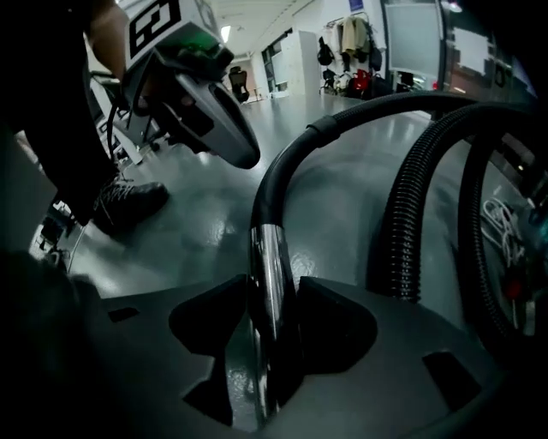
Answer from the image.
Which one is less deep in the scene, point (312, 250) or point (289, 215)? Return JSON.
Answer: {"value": "point (312, 250)"}
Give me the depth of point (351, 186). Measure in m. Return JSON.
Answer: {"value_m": 0.209}
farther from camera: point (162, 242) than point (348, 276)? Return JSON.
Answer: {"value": true}
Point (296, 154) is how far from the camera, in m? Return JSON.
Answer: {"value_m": 0.189}
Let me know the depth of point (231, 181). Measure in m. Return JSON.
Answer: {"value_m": 0.270}
